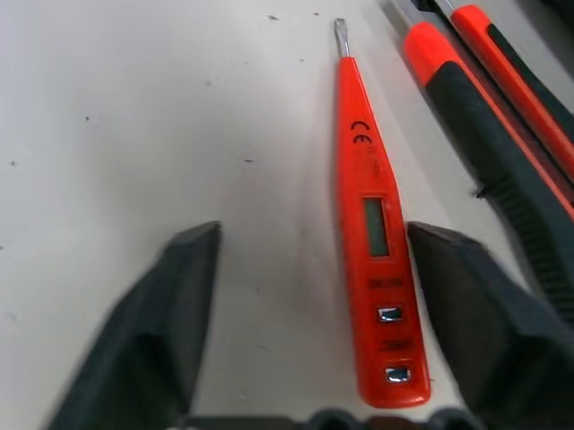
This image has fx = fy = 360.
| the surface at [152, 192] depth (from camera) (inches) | 4.0 |
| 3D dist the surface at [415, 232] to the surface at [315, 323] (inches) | 1.5 |
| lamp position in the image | Can't see any lamp. |
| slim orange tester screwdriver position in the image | [373, 242] |
